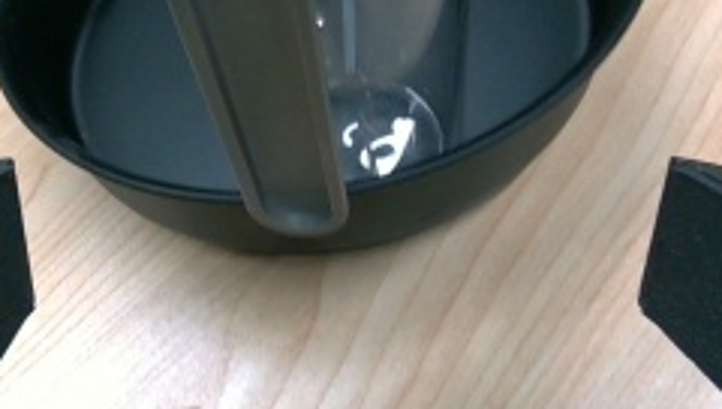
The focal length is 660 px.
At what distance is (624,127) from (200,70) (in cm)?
16.0

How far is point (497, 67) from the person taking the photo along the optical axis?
0.22m

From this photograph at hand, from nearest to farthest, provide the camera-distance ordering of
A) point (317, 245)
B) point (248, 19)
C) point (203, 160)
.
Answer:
point (248, 19), point (317, 245), point (203, 160)

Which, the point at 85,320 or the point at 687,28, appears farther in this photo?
the point at 687,28

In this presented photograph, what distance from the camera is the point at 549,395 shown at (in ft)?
0.56

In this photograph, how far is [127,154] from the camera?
0.21 metres

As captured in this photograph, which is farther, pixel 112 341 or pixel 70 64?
pixel 70 64

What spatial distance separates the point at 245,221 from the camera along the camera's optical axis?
16.0 cm

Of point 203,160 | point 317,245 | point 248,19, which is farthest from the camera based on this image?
point 203,160

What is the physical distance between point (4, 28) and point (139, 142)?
5.7 centimetres

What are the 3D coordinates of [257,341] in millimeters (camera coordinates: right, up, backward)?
(-30, -39, -186)

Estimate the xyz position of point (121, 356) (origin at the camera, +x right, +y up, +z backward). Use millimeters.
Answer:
(-70, -45, -186)

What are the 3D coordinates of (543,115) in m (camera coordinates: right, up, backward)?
(0.041, 0.020, -0.154)

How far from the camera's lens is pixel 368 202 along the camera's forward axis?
6.15 inches

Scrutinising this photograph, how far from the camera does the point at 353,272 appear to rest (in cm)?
19.4

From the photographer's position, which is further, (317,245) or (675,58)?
(675,58)

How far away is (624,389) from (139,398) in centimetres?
12.7

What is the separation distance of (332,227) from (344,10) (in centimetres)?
4.5

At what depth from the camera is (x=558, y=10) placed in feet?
0.74

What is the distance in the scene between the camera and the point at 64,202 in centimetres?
21.6

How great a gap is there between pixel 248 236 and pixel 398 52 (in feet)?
0.20

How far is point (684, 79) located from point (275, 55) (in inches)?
6.91

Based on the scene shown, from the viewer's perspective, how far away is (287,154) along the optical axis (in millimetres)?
103
